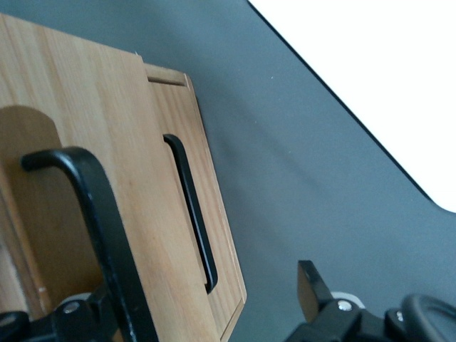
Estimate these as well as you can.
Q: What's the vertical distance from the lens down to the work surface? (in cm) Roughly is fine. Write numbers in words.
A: Thirty-five centimetres
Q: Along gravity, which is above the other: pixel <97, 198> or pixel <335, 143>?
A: Pixel <97, 198>
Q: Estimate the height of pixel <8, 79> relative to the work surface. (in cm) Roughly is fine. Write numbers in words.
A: Twenty-seven centimetres
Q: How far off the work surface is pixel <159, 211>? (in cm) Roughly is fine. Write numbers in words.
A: Nineteen centimetres
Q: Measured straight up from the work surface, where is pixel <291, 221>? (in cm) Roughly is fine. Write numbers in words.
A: Zero centimetres
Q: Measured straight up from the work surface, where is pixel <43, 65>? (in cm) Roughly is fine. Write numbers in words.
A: Twenty-five centimetres
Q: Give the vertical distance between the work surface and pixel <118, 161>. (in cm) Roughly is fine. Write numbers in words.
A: Twenty-two centimetres
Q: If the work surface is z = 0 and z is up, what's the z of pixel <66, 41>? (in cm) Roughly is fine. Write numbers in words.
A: Twenty-three centimetres
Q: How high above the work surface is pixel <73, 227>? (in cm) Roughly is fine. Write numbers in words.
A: Twenty-six centimetres
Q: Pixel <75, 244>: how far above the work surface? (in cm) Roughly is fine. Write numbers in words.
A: Twenty-six centimetres
